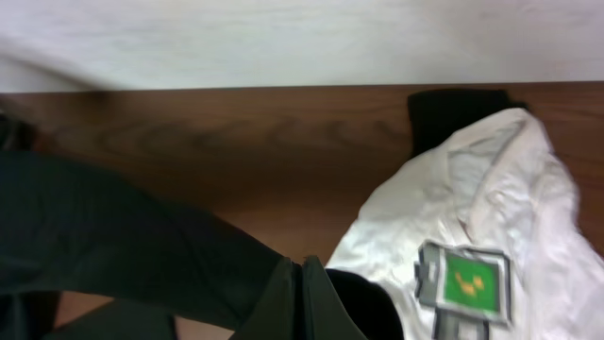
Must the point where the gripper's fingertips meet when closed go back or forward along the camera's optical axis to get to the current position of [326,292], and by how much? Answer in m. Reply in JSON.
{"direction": "back", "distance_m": 0.023}

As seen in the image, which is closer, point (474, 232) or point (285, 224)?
point (474, 232)

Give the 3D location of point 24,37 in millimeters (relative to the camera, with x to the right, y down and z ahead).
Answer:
(-427, -204, 472)

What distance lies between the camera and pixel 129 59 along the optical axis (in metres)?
0.496

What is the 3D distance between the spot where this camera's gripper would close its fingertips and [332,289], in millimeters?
23

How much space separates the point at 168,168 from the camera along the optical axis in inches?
20.21

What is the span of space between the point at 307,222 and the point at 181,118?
0.296 meters

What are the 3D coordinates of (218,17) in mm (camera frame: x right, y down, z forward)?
(-104, -195, 394)

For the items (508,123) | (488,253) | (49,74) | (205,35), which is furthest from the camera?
(49,74)

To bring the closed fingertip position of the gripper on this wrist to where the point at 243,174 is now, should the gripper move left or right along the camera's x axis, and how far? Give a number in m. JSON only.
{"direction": "left", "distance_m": 0.087}

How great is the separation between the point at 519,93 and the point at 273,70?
36.8cm

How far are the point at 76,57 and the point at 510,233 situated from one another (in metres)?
0.690

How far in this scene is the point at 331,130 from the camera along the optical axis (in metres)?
0.479

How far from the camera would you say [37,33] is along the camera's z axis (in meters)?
0.459

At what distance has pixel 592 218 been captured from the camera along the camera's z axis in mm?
370

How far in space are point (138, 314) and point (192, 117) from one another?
0.320m

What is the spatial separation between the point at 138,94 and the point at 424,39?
508 mm

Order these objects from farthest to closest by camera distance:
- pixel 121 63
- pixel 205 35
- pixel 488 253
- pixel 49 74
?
1. pixel 49 74
2. pixel 121 63
3. pixel 205 35
4. pixel 488 253

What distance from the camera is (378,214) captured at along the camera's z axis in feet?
1.283

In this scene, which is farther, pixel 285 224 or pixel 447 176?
pixel 285 224

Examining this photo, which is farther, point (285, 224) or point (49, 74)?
point (49, 74)

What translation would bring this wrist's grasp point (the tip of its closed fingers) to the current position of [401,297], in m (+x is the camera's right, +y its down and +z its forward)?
(0.120, 0.116, 0.261)

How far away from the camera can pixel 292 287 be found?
7.7 centimetres

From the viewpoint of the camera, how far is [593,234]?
364mm

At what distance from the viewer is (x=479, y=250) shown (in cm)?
36.0

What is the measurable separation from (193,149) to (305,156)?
19.3 cm

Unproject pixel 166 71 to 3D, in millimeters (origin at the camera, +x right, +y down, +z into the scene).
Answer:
(-225, -165, 517)
